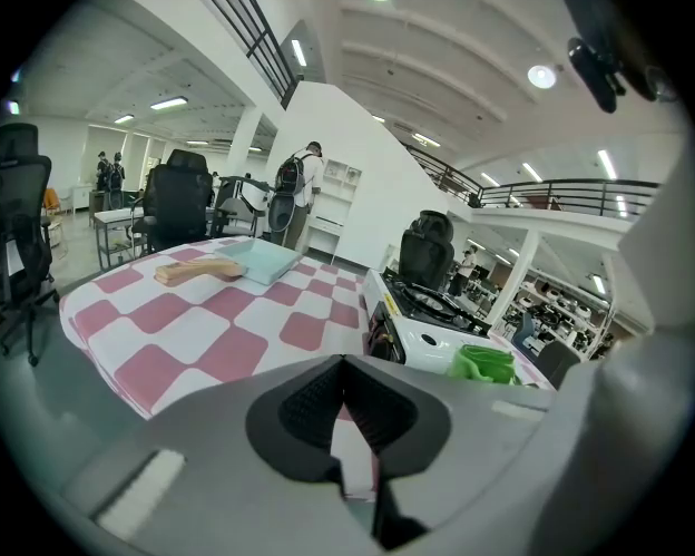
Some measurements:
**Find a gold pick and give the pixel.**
No gold pick in view.

